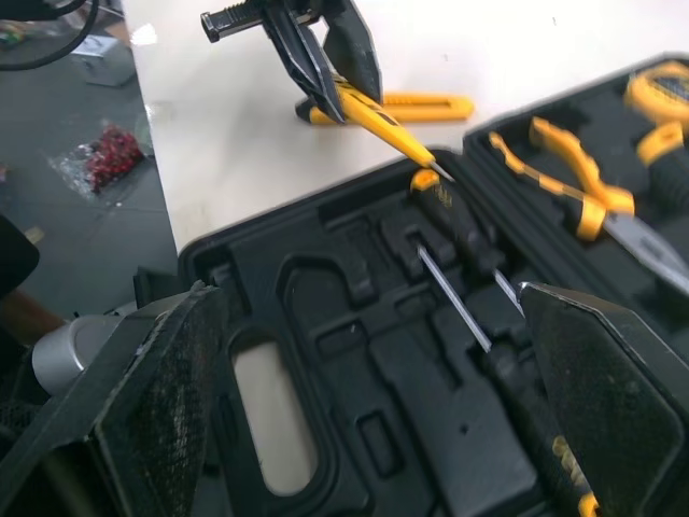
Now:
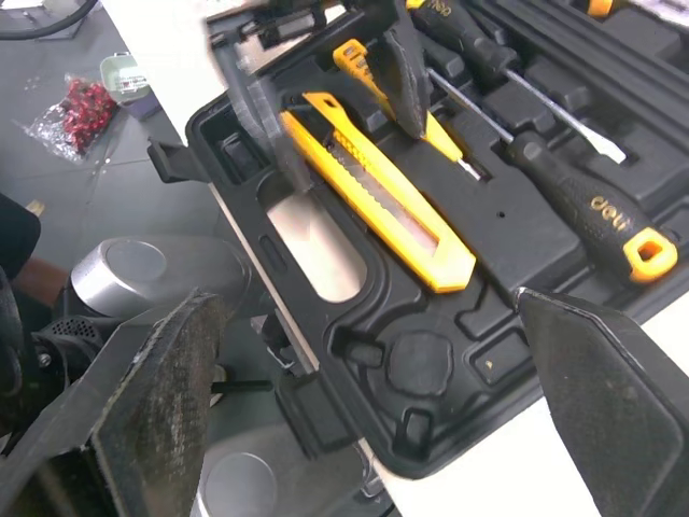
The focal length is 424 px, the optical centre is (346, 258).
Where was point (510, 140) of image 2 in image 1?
[487, 348]
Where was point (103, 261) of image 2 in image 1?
[71, 340]
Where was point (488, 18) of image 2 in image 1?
[484, 215]
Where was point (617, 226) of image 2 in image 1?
[574, 480]
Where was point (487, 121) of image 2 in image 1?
[466, 319]
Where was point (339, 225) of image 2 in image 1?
[302, 401]
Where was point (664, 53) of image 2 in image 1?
[639, 295]
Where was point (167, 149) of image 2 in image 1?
[152, 277]
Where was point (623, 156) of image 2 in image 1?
hidden
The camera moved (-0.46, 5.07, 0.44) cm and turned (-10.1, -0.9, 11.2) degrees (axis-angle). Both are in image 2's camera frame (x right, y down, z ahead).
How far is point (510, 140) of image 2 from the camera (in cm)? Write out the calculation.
In image 1: (487, 348)
Lens distortion: small
Corrected for the turn = (487, 348) rotated by (10.1, 0.9, -11.2) degrees = (500, 243)
Shift in y = 243 - 140 = 103 px
Pixels from centre = 243 - 258 = -15 px
Depth = (focal length * move down - pixels from centre * move ahead) / shift = (424 * 5.07 - (-15) * 0.44) / 103 = (2149.68 - (-6.6)) / 103 = 2156.28 / 103 = 20.9 cm
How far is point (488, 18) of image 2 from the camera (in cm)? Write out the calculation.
In image 1: (484, 215)
Lens distortion: small
Corrected for the turn = (484, 215) rotated by (10.1, 0.9, -11.2) degrees = (478, 109)
Shift in y = 109 - 18 = 91 px
Pixels from centre = 109 - 258 = -149 px
Depth = (focal length * move down - pixels from centre * move ahead) / shift = (424 * 5.07 - (-149) * 0.44) / 91 = (2149.68 - (-65.56)) / 91 = 2215.24 / 91 = 24.3 cm
